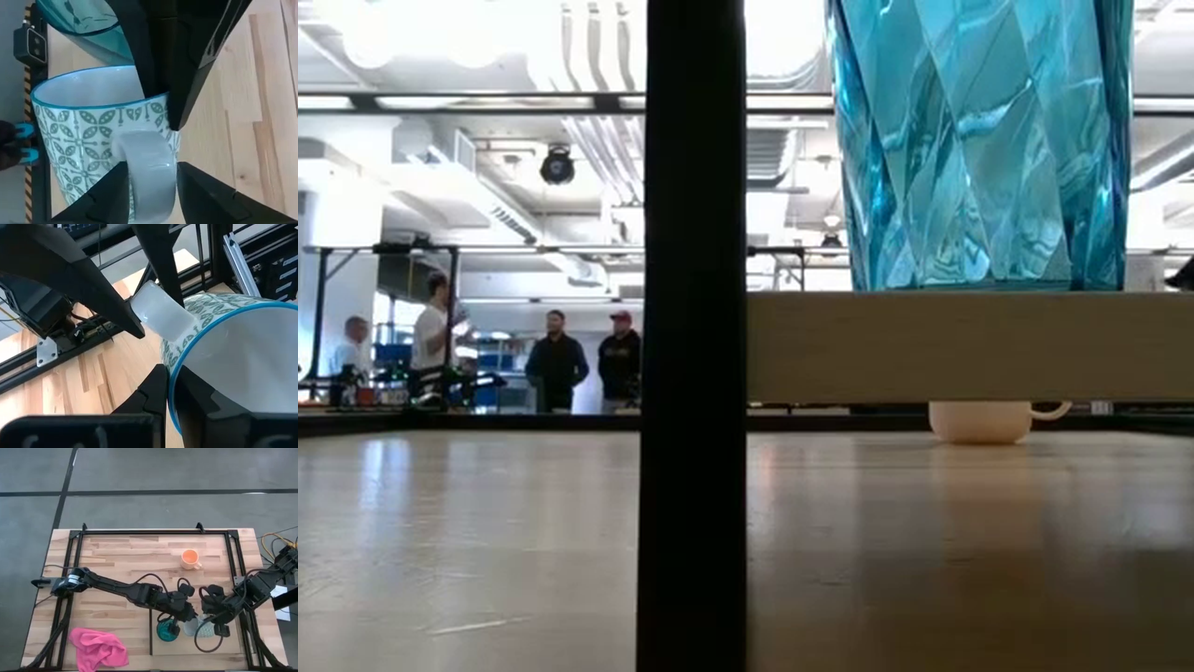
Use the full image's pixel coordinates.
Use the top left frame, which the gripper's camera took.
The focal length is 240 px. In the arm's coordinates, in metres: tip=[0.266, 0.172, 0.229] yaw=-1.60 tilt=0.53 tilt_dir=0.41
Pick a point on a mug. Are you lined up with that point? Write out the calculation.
Mug: pixel (104, 139)
Where the gripper would land: (159, 171)
Offset right in the image ≈ -0.026 m
Offset up in the image ≈ 0.015 m
Image right, in the arm's axes = (cos(yaw), sin(yaw)) = (cos(-1.60), sin(-1.60)) = (-0.029, -1.000)
Image up, in the arm's axes = (-sin(yaw), cos(yaw)) = (1.000, -0.029)
Move = offset right * image right + offset up * image up = -0.026 * (-0.029, -1.000) + 0.015 * (1.000, -0.029) = (0.016, 0.026) m
Goal = tip + move = (0.266, 0.172) + (0.016, 0.026) = (0.282, 0.198) m
Distance to move = sqrt(0.016^2 + 0.026^2) = 0.031 m
Lined up (within 0.02 m)? 0.031 >= 0.02, so no
